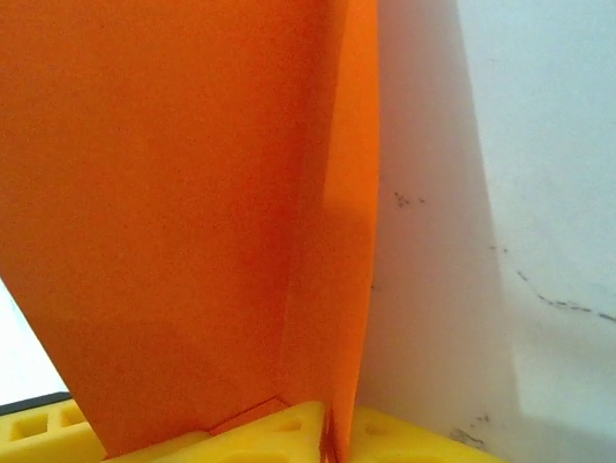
[INFO] nearer the camera, the surface at (74, 418) or the surface at (252, 443): The surface at (252, 443)
[INFO] line length the surface at (9, 310) to the surface at (443, 381): 33 centimeters
[INFO] nearer the camera, the surface at (9, 310) or the paper plane @ (159, 201): The paper plane @ (159, 201)
[INFO] true distance the paper plane @ (159, 201) to the surface at (374, 46): 5 centimeters
[INFO] camera depth of the surface at (279, 27): 8 centimeters
[INFO] viewer distance to the surface at (222, 111): 8 centimeters
